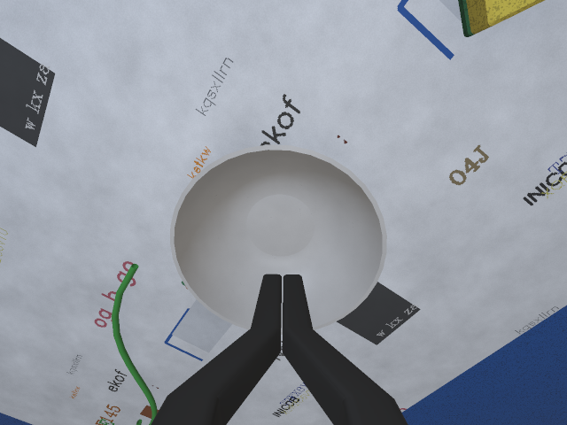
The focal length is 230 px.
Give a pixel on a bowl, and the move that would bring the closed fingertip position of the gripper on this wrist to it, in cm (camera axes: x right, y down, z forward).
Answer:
(278, 233), offset (-0.4, -1.5, 10.8)

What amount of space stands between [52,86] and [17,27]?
0.039 metres

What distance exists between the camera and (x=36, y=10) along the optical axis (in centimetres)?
16.4

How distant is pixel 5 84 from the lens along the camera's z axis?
18.3 centimetres

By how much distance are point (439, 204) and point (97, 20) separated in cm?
29.9

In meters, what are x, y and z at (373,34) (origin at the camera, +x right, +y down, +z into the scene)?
(0.062, -0.123, 0.161)

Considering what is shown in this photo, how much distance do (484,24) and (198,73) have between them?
0.618 ft

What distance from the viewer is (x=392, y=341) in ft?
0.875

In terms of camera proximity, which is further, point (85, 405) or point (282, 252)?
point (85, 405)

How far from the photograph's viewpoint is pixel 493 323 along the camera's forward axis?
0.251 meters

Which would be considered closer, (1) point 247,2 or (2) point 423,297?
(1) point 247,2

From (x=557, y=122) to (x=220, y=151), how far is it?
0.261 m

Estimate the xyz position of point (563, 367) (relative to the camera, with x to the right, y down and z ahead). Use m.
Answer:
(1.836, 1.018, 1.534)

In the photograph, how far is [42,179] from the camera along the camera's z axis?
8.32 inches

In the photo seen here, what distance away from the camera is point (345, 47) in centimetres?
16.5

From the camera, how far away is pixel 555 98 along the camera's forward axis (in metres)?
0.171

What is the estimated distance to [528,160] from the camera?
7.40 inches

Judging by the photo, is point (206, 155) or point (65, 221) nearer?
point (206, 155)
